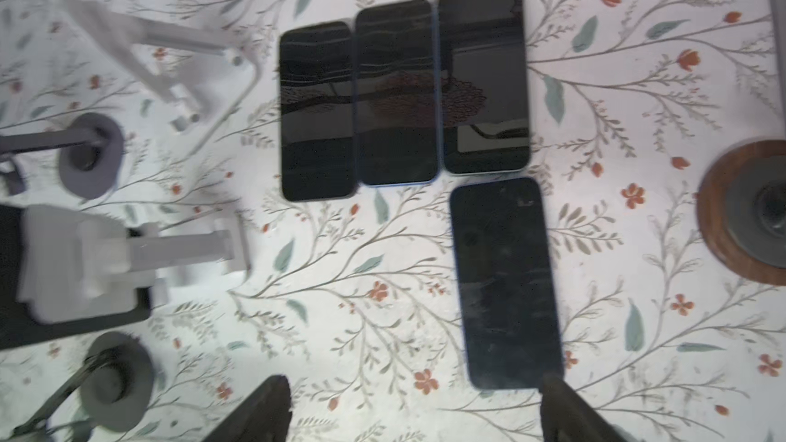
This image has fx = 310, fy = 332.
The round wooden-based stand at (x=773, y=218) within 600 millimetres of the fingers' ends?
yep
